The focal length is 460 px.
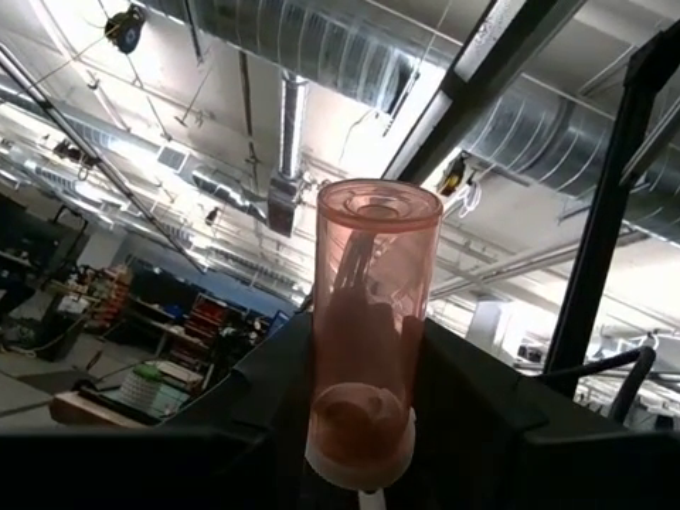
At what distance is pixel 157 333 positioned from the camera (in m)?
5.18

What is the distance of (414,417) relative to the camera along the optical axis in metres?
0.10

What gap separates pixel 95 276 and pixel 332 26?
14.623 ft

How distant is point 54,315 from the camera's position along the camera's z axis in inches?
194.69

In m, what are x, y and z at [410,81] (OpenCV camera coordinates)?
(0.302, -0.753, 2.003)

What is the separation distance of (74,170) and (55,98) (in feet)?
3.11

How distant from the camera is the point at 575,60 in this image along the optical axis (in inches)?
81.35

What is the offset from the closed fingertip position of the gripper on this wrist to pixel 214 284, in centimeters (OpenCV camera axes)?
(-149.2, 32.3, 526.3)

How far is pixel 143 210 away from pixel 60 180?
102.4 cm

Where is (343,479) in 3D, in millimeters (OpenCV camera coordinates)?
(1, 49, 99)

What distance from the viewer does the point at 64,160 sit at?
5124 millimetres

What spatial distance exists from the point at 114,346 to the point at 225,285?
1.41m

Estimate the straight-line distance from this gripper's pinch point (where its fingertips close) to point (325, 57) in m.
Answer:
2.10

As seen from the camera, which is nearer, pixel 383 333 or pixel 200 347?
pixel 383 333

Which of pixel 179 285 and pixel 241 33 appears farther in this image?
pixel 179 285

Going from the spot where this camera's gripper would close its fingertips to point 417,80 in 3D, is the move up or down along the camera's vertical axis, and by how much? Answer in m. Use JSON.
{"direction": "up", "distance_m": 0.781}

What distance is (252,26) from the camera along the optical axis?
198.3cm

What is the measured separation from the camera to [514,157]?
6.789ft

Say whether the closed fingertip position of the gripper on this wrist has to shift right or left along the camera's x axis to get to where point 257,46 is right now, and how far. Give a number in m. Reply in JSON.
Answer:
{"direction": "left", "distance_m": 0.386}

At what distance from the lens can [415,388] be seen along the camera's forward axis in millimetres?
96

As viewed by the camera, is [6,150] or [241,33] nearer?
[241,33]

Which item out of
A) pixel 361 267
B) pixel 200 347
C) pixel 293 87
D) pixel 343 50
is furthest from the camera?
pixel 200 347

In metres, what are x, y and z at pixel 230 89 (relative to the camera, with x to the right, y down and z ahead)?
(-0.810, -1.212, 3.347)

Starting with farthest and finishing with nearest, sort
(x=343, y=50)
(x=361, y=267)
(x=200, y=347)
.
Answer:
(x=200, y=347)
(x=343, y=50)
(x=361, y=267)

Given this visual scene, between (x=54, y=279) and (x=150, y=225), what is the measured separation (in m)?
1.18

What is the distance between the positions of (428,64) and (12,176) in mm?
5183

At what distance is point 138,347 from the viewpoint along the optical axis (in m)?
5.11
